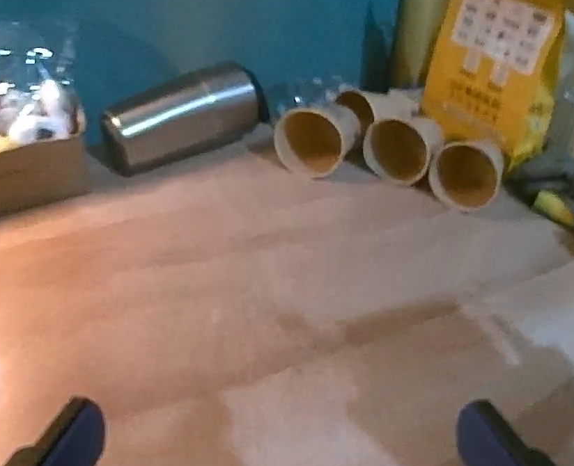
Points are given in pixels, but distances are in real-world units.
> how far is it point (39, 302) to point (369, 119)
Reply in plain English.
I'd say 38.0 cm.
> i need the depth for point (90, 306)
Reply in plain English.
It's 26.6 cm away.
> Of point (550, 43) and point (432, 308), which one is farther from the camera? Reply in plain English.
It would be point (550, 43).
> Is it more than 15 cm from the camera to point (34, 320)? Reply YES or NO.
YES.
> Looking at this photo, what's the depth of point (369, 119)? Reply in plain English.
I'd estimate 46.7 cm.
